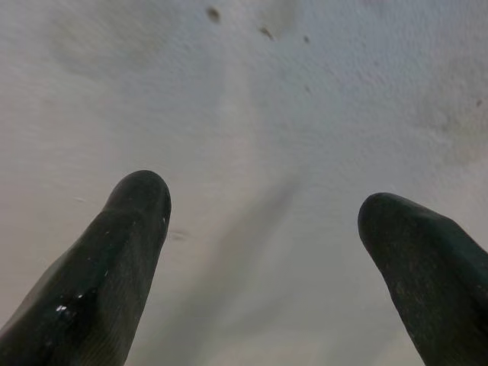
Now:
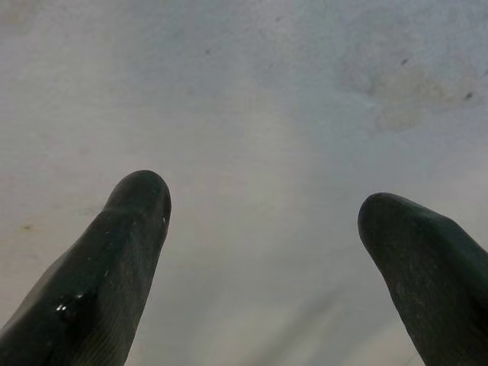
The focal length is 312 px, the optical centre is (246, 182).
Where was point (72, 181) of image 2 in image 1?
hidden
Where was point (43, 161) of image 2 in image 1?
hidden
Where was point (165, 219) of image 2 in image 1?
on the gripper
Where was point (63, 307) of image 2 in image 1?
on the gripper
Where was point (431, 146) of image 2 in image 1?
out of view
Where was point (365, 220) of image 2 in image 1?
on the gripper
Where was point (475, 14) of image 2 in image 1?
out of view
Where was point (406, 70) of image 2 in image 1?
[479, 110]
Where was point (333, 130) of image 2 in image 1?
[406, 163]
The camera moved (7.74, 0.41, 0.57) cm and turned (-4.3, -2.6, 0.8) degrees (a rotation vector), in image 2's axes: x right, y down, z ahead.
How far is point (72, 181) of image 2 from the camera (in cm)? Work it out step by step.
Same point in image 1: hidden, so can't triangulate
Depth by eye ≈ 26.0 cm
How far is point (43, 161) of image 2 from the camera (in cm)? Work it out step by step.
Same point in image 1: hidden, so can't triangulate
Depth by eye ≈ 24.6 cm
